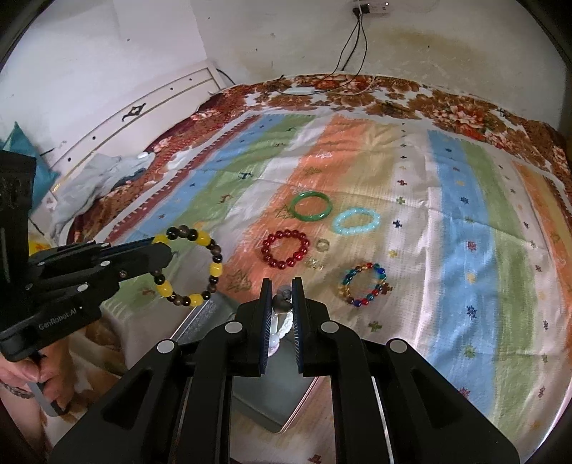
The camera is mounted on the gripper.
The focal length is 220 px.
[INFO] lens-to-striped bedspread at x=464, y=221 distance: 11.6 inches
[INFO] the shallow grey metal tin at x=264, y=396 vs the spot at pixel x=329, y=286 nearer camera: The shallow grey metal tin at x=264, y=396
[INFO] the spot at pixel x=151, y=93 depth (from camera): 30.9 inches
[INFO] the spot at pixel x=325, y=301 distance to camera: 10.4 inches
